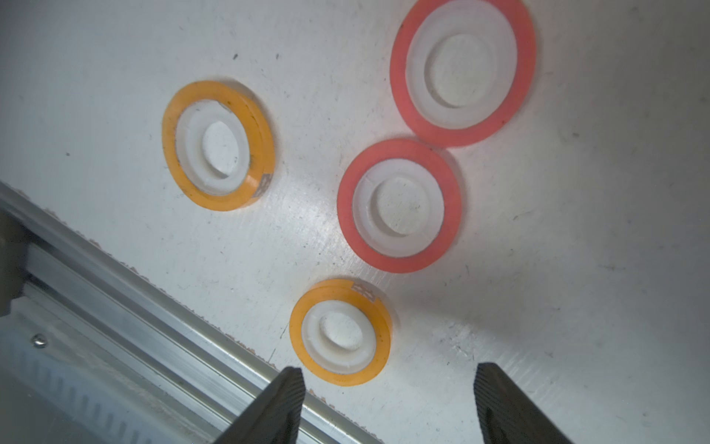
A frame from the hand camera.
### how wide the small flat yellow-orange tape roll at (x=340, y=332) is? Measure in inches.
Maybe 2.1 in.

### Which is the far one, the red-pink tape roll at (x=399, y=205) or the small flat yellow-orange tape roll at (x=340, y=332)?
The small flat yellow-orange tape roll, I'd say.

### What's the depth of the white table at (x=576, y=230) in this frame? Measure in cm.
Its depth is about 10.3 cm.

